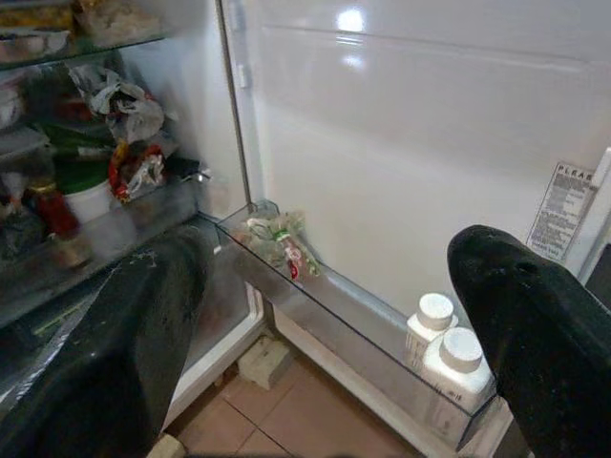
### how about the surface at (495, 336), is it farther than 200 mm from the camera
No.

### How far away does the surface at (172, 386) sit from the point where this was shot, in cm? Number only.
7.8

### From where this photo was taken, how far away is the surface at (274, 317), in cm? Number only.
86.5

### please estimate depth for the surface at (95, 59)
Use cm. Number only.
68.1

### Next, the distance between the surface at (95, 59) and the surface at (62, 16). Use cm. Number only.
8.4

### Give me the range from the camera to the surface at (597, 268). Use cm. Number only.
31.9

